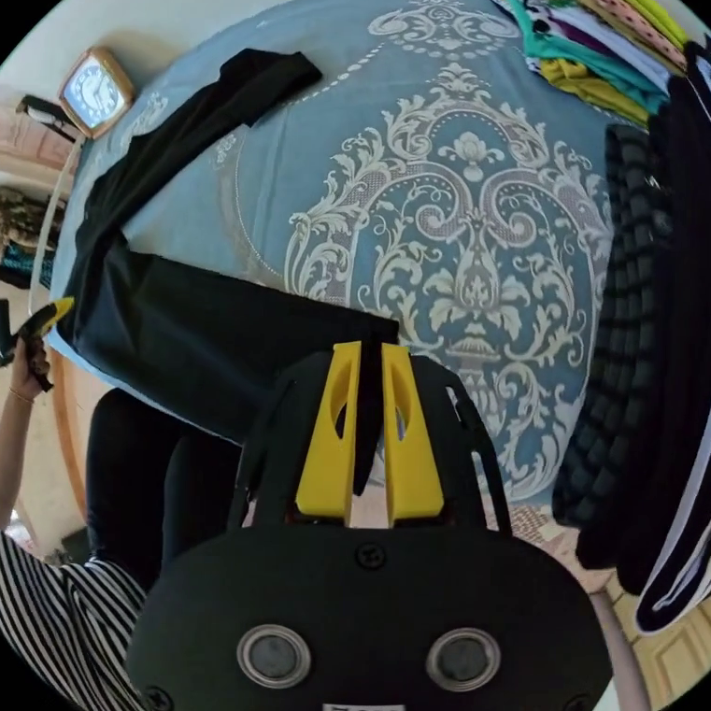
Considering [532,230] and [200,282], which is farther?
[200,282]

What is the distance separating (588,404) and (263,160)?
395 mm

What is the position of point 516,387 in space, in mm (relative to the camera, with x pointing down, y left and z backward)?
(24, -122, -176)

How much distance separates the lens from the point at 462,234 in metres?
0.19

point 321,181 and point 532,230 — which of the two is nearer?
point 532,230

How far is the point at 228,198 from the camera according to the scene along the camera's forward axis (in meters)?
0.26

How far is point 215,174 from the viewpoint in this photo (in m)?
0.27

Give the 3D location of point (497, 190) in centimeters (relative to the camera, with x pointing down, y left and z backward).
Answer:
(-13.9, -11.7, -17.4)

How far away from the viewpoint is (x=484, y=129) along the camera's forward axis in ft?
0.56

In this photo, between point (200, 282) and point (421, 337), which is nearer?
point (421, 337)

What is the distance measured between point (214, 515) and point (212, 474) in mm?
47

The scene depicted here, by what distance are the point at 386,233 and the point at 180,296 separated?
0.823 ft

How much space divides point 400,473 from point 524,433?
163mm

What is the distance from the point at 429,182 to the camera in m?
0.19

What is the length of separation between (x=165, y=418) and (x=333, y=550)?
376mm

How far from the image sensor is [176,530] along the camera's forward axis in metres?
0.22

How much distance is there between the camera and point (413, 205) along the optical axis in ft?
0.65

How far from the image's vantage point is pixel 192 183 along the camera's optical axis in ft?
0.92

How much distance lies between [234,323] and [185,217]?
0.19 meters

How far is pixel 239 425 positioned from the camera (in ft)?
0.81

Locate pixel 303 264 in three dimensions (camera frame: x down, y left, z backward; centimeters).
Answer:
(-8.2, 4.8, -22.8)
